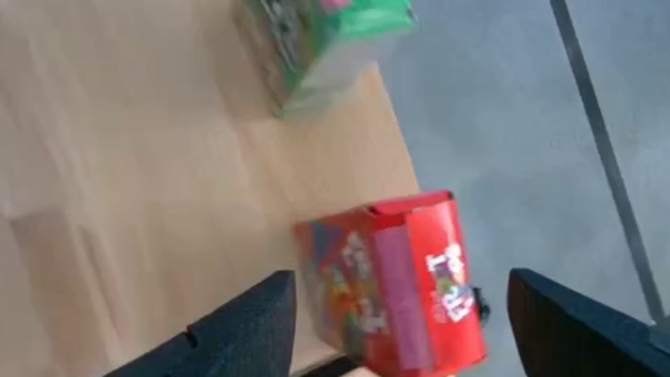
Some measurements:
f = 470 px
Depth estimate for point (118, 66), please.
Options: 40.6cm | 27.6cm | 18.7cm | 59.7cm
27.6cm
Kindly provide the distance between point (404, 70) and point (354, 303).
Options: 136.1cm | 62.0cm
136.1cm
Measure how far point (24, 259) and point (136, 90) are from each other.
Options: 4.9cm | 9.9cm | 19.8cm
19.8cm
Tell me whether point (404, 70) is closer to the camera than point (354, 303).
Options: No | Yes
No
